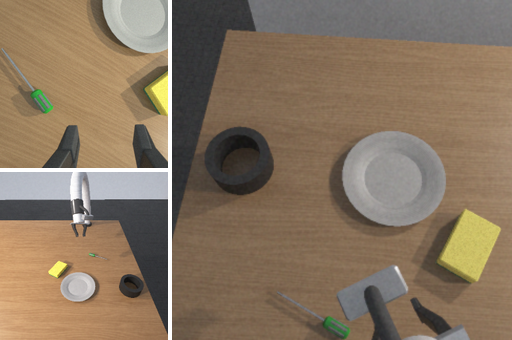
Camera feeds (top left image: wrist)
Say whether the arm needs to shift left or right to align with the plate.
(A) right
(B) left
(A) right
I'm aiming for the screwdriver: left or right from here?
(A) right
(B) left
(B) left
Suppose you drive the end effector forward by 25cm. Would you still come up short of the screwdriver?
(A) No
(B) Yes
(A) No
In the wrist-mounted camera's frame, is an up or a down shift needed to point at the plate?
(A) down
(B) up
(B) up
